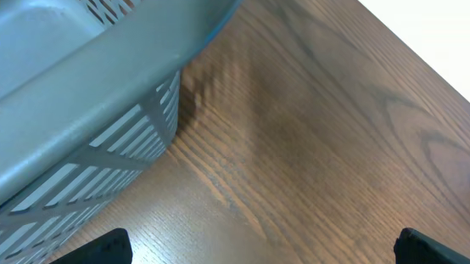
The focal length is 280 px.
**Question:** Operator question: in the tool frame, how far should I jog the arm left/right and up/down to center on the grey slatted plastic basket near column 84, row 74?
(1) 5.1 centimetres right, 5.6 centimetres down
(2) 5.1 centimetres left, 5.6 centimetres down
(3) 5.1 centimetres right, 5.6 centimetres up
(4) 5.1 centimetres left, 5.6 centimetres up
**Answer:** (4)

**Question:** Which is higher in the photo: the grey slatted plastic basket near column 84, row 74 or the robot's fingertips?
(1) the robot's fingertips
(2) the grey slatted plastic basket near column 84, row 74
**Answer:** (2)

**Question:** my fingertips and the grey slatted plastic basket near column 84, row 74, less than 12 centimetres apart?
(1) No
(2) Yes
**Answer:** (2)

